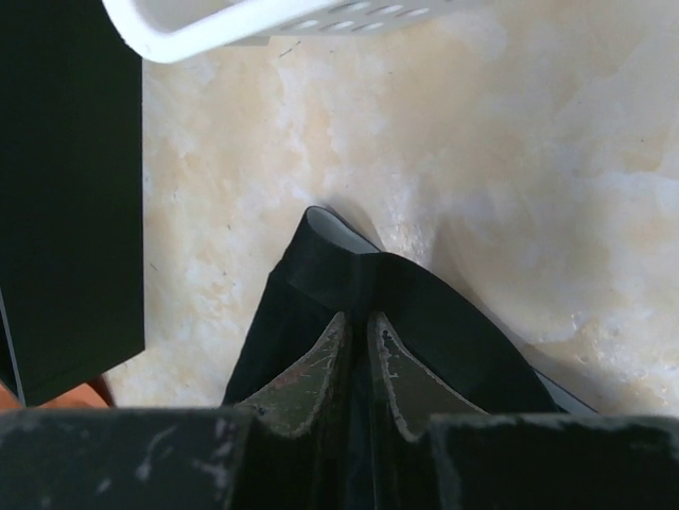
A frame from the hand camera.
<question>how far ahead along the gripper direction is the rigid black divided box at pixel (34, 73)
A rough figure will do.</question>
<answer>10 centimeters</answer>
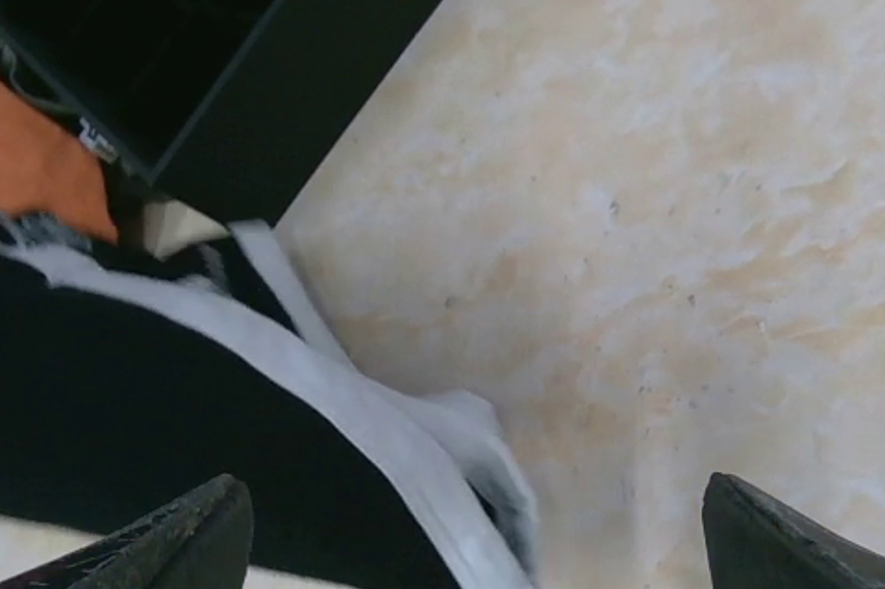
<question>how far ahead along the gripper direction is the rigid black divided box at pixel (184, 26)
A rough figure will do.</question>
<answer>34 centimeters</answer>
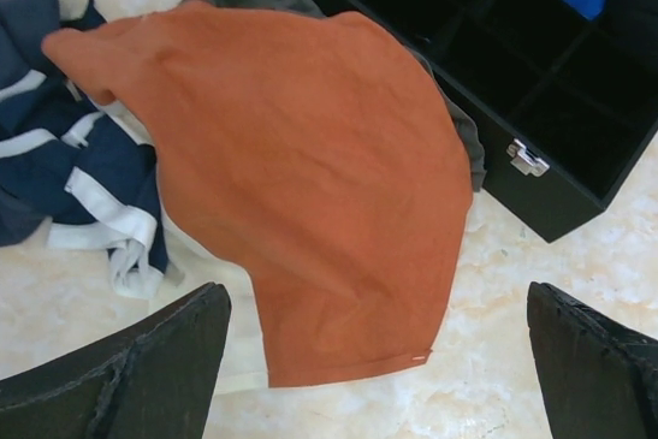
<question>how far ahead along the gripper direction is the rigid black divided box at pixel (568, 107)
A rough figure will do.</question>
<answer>26 centimeters</answer>
